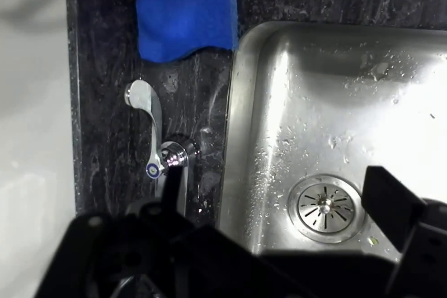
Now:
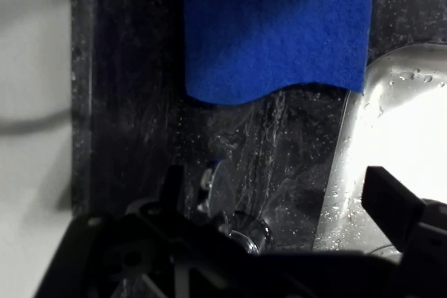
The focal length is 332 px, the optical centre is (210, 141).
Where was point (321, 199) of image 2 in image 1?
[225, 121]
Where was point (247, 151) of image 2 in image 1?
[181, 93]
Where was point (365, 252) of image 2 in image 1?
[295, 182]
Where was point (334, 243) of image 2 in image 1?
[272, 177]
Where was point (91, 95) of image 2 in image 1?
[78, 51]
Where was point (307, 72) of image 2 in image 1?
[202, 40]
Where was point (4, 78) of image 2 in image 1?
[35, 39]
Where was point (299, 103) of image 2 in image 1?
[207, 60]
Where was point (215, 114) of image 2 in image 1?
[162, 71]
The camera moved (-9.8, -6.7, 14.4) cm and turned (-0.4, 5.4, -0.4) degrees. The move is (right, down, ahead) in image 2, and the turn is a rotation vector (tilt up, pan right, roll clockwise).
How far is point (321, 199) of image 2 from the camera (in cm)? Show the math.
Same point in image 1: (225, 121)
Lens distortion: small
With the camera's turn undone = (225, 121) rotated by (0.4, -5.4, 0.4) degrees = (194, 119)
Parallax in x = 194 - 321 = -127 px
Pixels from centre = 194 - 210 = -16 px
Depth = (focal length * move right - pixels from centre * move ahead) / parallax = (332 * (-9.8) - (-16) * 14.4) / (-127) = (-3253.6 - (-230.4)) / (-127) = -3023.2 / (-127) = 23.8 cm
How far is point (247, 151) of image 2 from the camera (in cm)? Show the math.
Same point in image 1: (181, 93)
Lens distortion: small
With the camera's turn undone = (181, 93) rotated by (0.4, -5.4, 0.4) degrees = (149, 90)
Parallax in x = 149 - 247 = -98 px
Pixels from centre = 149 - 210 = -61 px
Depth = (focal length * move right - pixels from centre * move ahead) / parallax = (332 * (-9.8) - (-61) * 14.4) / (-98) = (-3253.6 - (-878.4)) / (-98) = -2375.2 / (-98) = 24.2 cm
